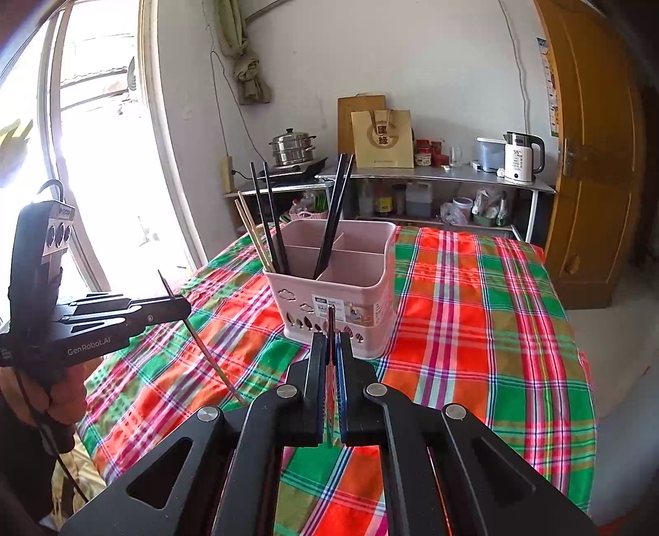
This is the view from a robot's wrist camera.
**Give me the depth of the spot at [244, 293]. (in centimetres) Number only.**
45.6

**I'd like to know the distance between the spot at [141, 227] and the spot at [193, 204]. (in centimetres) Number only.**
270.0

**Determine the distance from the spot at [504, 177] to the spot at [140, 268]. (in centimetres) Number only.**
346.1

